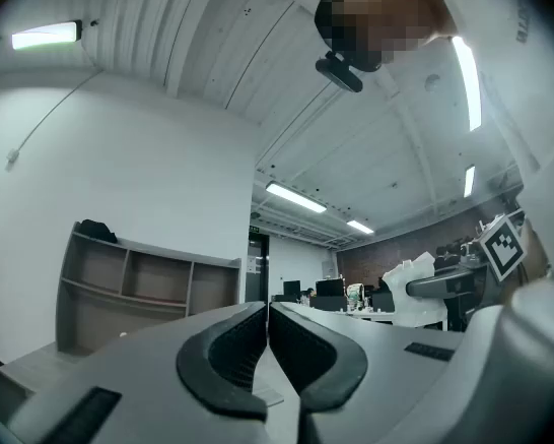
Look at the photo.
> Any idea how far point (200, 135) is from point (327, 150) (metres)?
1.67 meters
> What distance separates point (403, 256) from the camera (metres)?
3.98 meters
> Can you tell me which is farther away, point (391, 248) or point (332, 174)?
point (391, 248)
